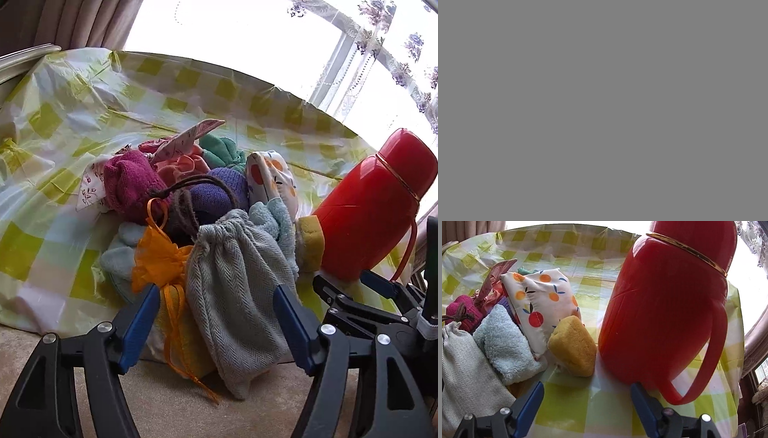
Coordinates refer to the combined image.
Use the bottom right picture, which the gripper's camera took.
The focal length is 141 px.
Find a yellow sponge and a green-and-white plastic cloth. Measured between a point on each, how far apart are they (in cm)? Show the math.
Yellow sponge: pixel (574, 347), depth ~ 14.2 cm
Green-and-white plastic cloth: pixel (562, 409), depth ~ 14.7 cm
Difference in the image plane ~ 7.3 cm
Depth difference = 14.7 - 14.2 = 0.5 cm
Distance = sqrt(difference in the image plane**2 + depth difference**2) = sqrt(7.3**2 + 0.5**2) = 7.3 cm
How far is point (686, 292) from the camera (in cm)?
7.8
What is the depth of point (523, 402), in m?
0.083
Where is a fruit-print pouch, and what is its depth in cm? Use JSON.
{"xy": [542, 304], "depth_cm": 15.8}
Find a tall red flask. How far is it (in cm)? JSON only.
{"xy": [665, 307], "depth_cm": 9.3}
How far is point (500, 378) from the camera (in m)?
0.113
